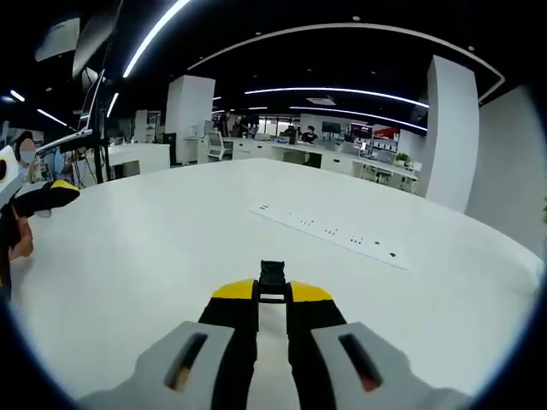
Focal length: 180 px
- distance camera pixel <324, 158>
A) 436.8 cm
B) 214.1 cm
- B
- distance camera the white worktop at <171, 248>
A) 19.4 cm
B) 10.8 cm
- A
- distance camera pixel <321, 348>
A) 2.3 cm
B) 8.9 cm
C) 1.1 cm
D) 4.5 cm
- D
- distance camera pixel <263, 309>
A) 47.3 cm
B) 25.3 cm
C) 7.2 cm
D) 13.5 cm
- D
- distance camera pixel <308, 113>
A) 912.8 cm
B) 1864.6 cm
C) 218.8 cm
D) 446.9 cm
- D
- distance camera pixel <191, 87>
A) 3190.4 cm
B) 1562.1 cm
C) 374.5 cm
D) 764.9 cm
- C
